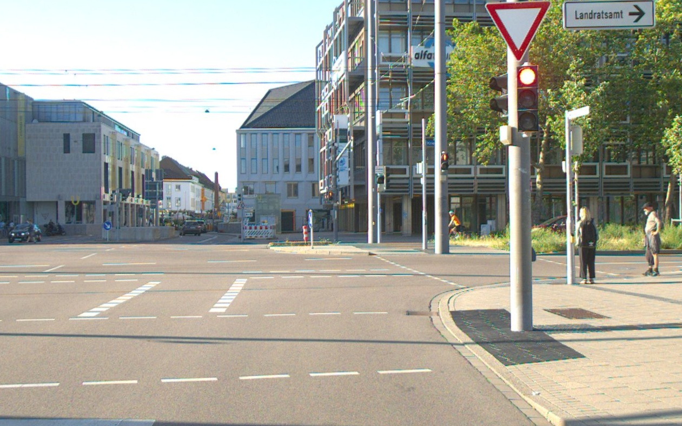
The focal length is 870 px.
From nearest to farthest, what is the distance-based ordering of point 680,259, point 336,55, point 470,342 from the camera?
point 470,342
point 680,259
point 336,55

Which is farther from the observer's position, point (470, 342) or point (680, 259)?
point (680, 259)

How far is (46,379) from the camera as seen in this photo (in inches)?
311

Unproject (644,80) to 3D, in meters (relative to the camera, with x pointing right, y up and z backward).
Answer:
(21.00, 8.78, -60.59)

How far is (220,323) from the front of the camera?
12130 mm

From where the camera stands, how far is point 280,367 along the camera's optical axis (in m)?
8.66

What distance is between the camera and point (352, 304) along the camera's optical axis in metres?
14.7

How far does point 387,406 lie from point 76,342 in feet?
15.4

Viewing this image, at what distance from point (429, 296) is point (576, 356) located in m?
6.93

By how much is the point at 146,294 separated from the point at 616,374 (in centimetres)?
1052

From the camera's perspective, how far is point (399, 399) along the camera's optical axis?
7.25 metres

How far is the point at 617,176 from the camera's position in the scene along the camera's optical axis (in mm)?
68920

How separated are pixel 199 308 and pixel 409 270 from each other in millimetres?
9946

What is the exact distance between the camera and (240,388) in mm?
7623

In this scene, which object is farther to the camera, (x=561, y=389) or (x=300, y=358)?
(x=300, y=358)

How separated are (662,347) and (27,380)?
6.45 m

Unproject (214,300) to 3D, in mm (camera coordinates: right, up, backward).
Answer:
(-2195, -1447, -15162)

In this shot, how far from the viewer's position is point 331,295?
53.0 ft

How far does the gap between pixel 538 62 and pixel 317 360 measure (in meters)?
50.0

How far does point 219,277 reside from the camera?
2033cm

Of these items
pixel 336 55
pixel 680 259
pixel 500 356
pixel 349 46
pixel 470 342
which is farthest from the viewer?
pixel 336 55

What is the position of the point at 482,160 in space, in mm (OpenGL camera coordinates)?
(11904, 4222, -73547)

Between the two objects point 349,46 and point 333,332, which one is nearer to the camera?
point 333,332
